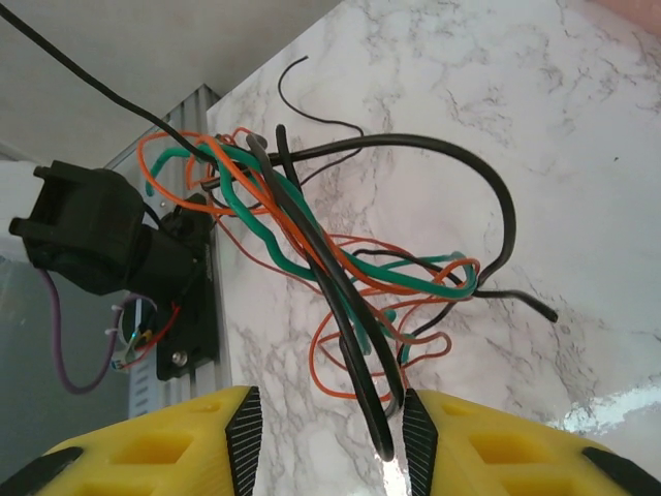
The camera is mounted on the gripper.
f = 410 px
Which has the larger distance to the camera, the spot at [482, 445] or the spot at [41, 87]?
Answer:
the spot at [41, 87]
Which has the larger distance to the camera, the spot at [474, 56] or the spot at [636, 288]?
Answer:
the spot at [474, 56]
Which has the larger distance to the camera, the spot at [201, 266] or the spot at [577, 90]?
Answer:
the spot at [201, 266]
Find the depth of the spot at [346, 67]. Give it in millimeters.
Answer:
about 417 millimeters
